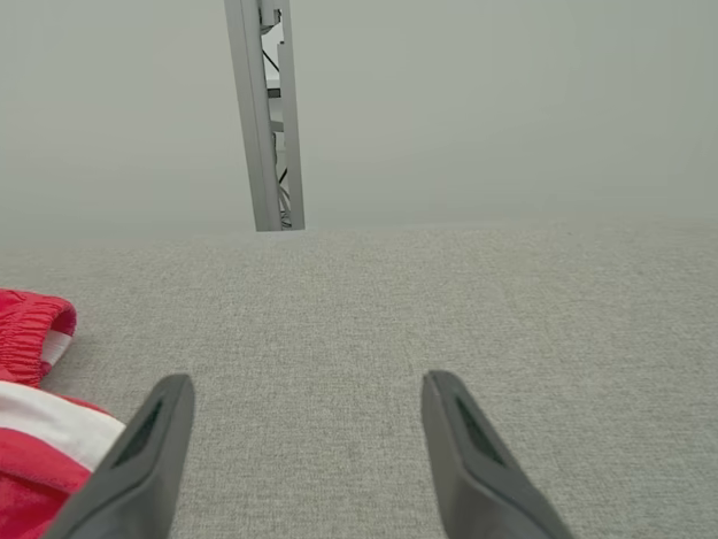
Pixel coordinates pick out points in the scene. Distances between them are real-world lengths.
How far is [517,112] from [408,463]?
1.892 ft

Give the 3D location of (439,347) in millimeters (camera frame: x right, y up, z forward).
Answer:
(41, -40, 292)

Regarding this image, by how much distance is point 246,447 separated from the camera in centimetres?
22.7

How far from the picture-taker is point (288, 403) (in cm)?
25.1

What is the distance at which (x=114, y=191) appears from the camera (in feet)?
2.365

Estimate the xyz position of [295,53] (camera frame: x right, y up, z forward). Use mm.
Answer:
(-75, 247, 678)

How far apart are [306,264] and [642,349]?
0.207 metres

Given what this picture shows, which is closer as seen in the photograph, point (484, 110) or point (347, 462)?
point (347, 462)

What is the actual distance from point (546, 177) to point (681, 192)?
17.0 cm

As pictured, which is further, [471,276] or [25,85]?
[25,85]

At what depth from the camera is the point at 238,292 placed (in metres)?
0.346

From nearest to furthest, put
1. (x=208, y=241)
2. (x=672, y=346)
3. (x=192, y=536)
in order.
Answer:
1. (x=192, y=536)
2. (x=672, y=346)
3. (x=208, y=241)

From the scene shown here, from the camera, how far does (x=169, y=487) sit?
3.14 inches

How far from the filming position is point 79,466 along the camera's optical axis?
0.534ft

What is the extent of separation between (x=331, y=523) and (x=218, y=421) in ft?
0.240

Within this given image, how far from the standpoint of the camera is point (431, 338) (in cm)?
29.9

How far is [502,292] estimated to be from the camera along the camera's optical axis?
1.138 feet

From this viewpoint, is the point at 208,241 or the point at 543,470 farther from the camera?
the point at 208,241

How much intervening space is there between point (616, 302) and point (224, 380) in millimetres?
226

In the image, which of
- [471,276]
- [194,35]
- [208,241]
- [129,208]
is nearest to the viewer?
[471,276]

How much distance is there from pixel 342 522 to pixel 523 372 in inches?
4.82

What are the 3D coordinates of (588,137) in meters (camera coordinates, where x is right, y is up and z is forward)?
(0.271, 0.155, 0.724)

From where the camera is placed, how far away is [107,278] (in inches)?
14.62
